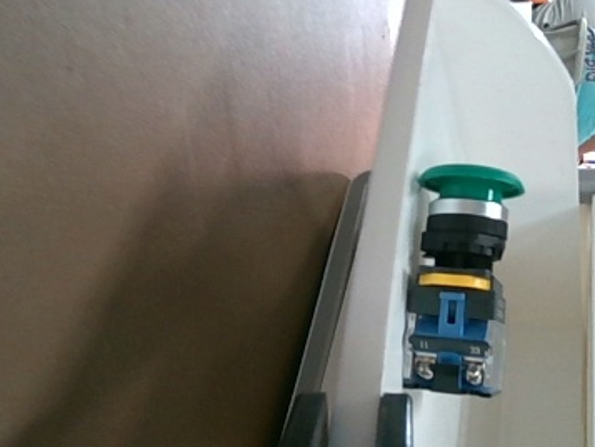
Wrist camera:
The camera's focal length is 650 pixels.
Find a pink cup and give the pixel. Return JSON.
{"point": null}
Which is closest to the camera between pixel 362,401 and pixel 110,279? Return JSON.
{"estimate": "pixel 362,401"}
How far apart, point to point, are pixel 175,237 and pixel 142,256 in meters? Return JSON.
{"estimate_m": 0.019}
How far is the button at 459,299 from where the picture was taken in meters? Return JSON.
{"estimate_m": 0.197}
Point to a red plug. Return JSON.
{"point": null}
